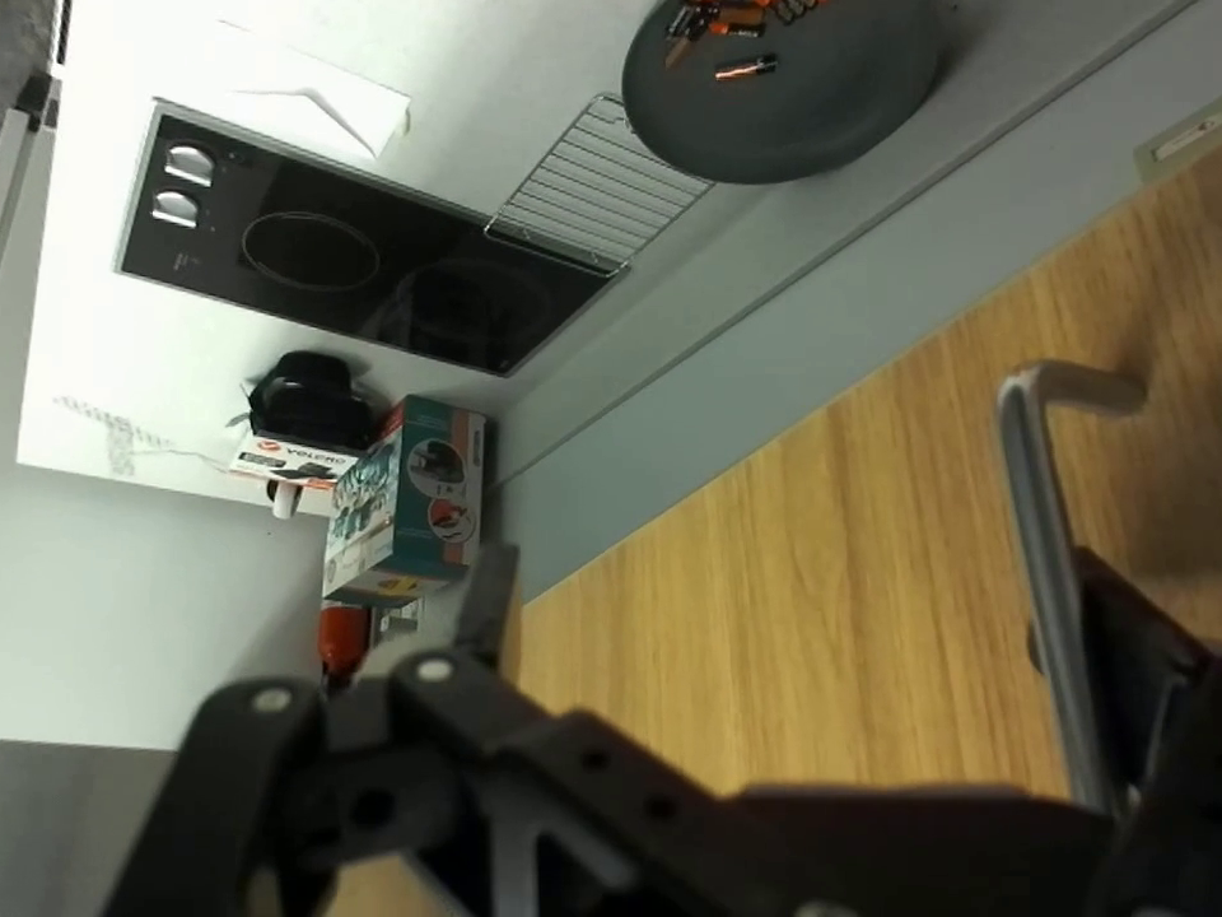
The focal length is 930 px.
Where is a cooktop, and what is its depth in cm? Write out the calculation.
Pixel: (267, 231)
Opposite edges: (139, 186), (562, 326)
Apparent size = sqrt((562 - 139)**2 + (326 - 186)**2) = 446 px
True size ~ 48.9 cm
Depth = focal length * true size / apparent size = 930 * 48.9 / 446 = 102.0 cm
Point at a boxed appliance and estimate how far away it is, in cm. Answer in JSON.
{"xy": [404, 533], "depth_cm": 126.9}
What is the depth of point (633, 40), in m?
0.754
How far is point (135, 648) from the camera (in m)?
1.614
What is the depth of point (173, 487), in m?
1.673
